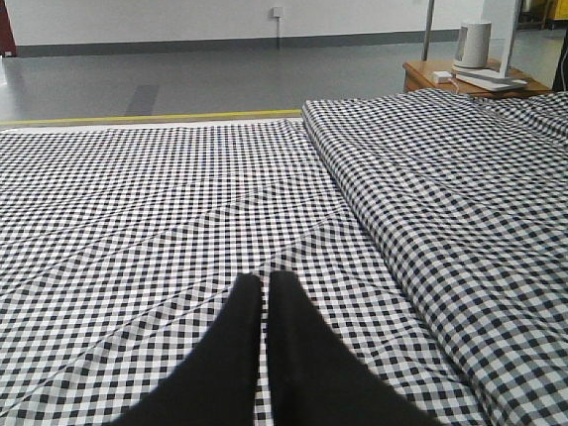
In terms of distance to the camera, between the spot at pixel x=433, y=322 and the nightstand at x=422, y=69 the larger belongs to the nightstand at x=422, y=69.
The direct distance between the spot at pixel x=361, y=334 and the bed at x=139, y=195 works out to 60.8 cm.
From the nightstand at x=422, y=69 to the spot at pixel x=213, y=87 it is 199.6 cm.
